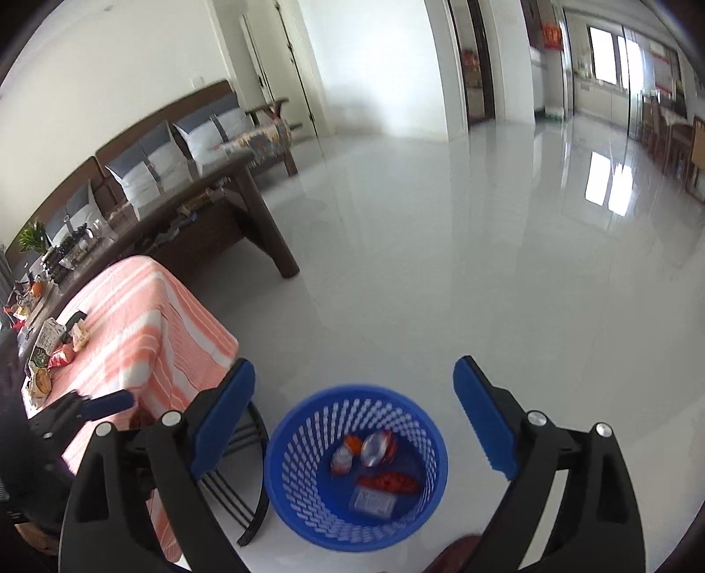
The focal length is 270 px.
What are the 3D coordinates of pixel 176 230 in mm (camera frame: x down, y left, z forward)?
(-253, 716, 921)

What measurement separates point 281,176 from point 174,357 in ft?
6.19

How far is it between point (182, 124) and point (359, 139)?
5.198 ft

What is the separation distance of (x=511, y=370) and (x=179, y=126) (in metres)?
2.47

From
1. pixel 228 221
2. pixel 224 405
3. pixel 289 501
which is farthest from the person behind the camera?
pixel 228 221

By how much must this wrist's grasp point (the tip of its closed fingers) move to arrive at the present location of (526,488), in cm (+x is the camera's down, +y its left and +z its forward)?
(1.1, -4.1, -8.7)

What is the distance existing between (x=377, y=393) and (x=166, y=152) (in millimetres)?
2197

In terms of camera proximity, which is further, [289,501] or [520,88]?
[520,88]

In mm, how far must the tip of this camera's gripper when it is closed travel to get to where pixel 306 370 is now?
602

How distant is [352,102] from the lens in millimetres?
2211

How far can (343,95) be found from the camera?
2209 mm

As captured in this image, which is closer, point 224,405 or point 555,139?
point 224,405

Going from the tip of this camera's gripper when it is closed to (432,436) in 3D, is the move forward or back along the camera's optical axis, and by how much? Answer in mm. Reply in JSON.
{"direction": "forward", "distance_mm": 183}

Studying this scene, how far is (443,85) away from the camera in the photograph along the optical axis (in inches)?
59.45

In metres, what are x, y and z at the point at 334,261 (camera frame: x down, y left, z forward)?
(-0.113, 0.065, 0.996)

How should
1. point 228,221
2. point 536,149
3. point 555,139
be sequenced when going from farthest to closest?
point 555,139 → point 536,149 → point 228,221

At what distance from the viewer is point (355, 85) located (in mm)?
2024

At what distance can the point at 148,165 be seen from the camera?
4.674 ft

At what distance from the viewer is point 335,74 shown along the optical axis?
6.716ft

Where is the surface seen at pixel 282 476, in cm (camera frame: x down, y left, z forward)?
(26.8, 10.2, 32.1)

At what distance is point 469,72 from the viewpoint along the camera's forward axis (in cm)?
191.6

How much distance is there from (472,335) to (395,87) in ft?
7.02

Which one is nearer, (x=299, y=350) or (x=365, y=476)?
(x=365, y=476)

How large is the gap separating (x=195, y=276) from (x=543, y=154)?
7.937 ft

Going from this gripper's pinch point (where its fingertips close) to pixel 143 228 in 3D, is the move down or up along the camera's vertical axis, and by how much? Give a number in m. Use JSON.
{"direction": "up", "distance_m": 0.212}

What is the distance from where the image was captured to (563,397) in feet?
1.53

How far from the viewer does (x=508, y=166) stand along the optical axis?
1366mm
